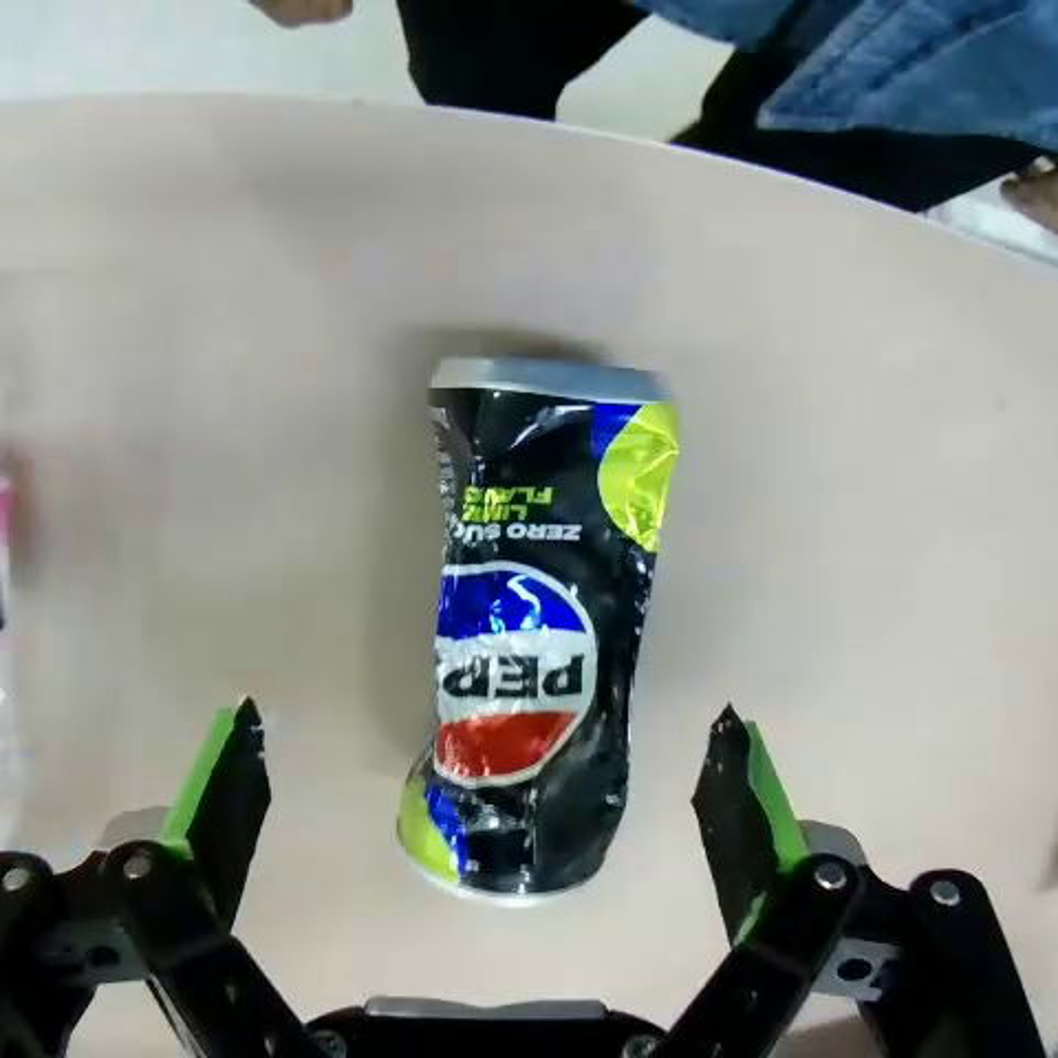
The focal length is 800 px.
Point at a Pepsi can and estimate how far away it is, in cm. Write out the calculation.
Pixel: (538, 629)
Opposite edges: (438, 623), (640, 637)
Apparent size = √((640 - 438)² + (637 - 623)²) = 202 px
Physical size ≈ 4.1 cm
Depth = focal length × physical size / apparent size = 800 × 4.1 / 202 = 16.2 cm
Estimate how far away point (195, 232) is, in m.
0.173
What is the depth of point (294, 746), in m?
0.204
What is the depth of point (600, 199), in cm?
17.6
